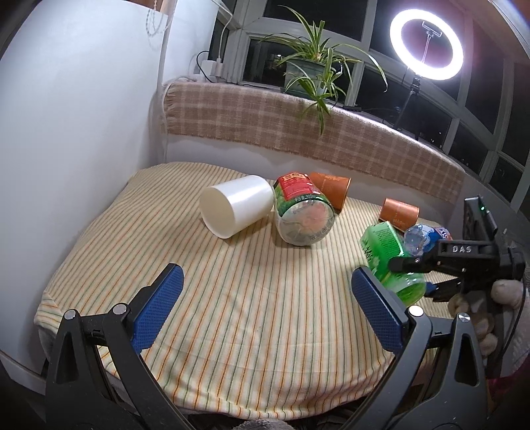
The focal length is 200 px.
**Question:** Can you estimate how far the white cup at (231, 205) is from the orange cup at (401, 215) (centimeters)? Reply in plain English.
**Answer:** Around 35.9 centimetres.

**Question:** how wide would u say the white cup at (231, 205) is
Measure in centimeters. Reply in plain English.
**Answer:** 6.6 centimetres

**Question:** Please tell me whether the orange cup at (401, 215) or the white cup at (231, 205) is farther from the camera. Reply in plain English.
**Answer:** The orange cup sits farther back.

